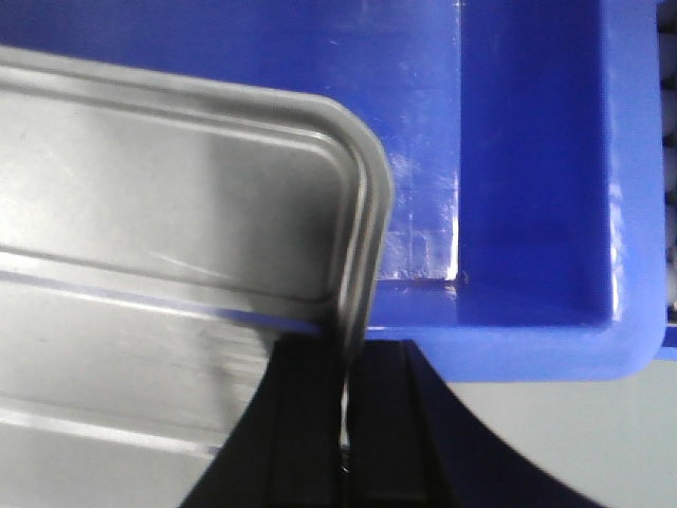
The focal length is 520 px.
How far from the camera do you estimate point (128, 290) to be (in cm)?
12.4

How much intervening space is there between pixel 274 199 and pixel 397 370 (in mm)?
44

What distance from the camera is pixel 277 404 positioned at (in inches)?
3.40

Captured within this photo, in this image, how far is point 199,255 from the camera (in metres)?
0.119

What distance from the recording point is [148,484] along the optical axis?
7.75 inches

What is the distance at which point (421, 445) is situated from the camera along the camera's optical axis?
78 mm

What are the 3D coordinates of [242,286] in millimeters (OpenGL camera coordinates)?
(-22, -11, -120)

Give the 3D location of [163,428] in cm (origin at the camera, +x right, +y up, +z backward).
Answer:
(-4.6, -5.1, -14.0)

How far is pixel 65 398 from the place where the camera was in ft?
0.450

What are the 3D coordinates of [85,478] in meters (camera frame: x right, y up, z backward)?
(-0.094, -0.091, -0.197)

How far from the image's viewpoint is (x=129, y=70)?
10.8cm

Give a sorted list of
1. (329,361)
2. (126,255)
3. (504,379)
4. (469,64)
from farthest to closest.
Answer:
(469,64), (504,379), (126,255), (329,361)

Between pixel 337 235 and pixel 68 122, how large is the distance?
63 millimetres

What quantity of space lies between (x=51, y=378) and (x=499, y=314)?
0.133m

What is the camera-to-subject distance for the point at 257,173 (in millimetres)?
113

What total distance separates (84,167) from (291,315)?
0.056 m

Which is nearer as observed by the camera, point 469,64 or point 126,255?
point 126,255

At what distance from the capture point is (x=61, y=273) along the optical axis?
12.4 centimetres

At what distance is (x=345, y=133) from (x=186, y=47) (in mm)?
246

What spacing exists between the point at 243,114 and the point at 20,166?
0.054 m

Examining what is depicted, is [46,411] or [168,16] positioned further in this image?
[168,16]

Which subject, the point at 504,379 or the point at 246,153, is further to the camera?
the point at 504,379

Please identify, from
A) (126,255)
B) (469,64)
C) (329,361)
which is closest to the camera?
(329,361)
